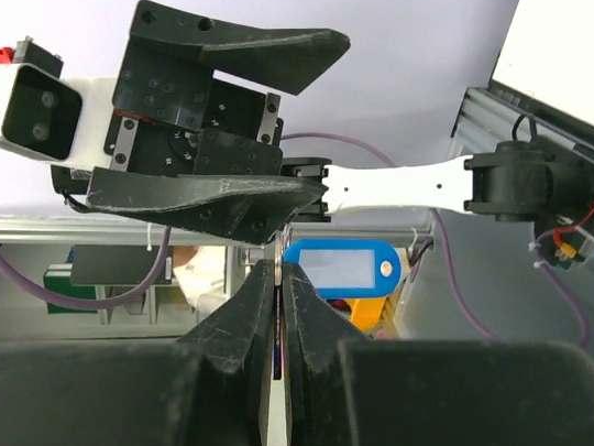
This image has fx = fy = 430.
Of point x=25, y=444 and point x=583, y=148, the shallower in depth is point x=25, y=444.
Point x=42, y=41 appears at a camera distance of 59 cm.
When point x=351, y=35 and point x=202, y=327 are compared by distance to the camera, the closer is point x=202, y=327.
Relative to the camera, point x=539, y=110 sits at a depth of 59 cm.
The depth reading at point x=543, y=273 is 57 cm.
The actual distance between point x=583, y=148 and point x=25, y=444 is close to 62 cm.
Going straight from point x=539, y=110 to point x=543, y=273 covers 22 cm.
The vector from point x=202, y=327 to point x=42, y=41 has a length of 67 cm.
